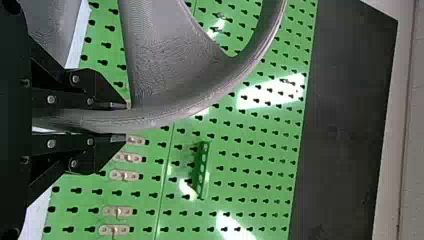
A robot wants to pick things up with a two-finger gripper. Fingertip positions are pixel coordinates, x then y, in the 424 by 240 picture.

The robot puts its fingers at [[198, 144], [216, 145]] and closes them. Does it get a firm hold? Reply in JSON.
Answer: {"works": false, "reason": "off_balance"}

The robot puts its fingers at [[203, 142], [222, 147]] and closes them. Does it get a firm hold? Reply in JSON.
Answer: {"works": false, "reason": "off_balance"}

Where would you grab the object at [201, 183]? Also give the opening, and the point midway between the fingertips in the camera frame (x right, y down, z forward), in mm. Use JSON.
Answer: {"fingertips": [[193, 169], [213, 171]], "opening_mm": 64, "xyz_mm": [-27, 144, 647]}

